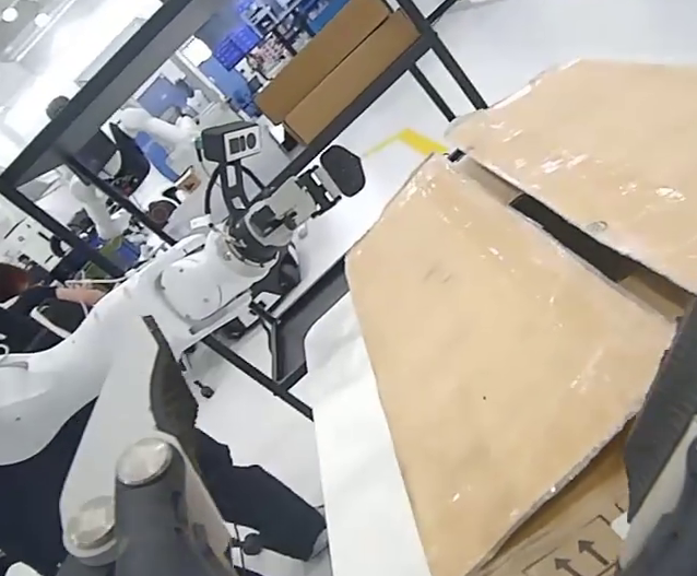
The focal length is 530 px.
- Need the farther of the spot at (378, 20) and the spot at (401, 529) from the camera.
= spot at (378, 20)
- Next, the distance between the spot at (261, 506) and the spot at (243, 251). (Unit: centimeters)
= 77.9
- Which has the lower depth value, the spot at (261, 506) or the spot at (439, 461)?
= spot at (439, 461)
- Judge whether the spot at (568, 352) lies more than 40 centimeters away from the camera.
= No.
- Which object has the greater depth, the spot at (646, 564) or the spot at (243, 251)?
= spot at (243, 251)
